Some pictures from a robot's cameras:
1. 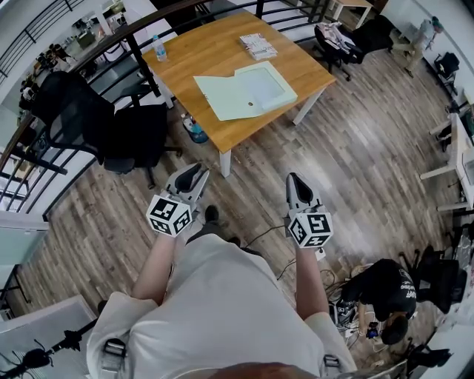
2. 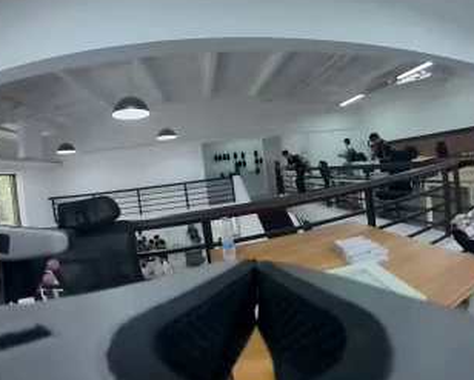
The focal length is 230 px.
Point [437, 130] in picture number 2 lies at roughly 4.66 m from the camera.
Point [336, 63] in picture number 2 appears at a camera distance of 4.62 m.
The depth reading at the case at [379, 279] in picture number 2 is 0.70 m.
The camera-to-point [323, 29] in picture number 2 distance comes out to 1.50 m.
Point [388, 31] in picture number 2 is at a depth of 1.59 m.
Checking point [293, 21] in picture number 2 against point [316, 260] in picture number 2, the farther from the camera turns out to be point [293, 21] in picture number 2.
